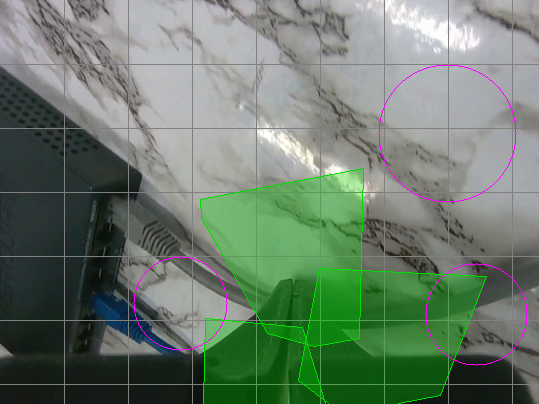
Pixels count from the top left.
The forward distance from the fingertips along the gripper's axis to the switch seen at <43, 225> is 3 cm.
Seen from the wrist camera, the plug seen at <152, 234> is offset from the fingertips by 6 cm to the left.
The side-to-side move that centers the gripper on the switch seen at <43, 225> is 11 cm to the left.
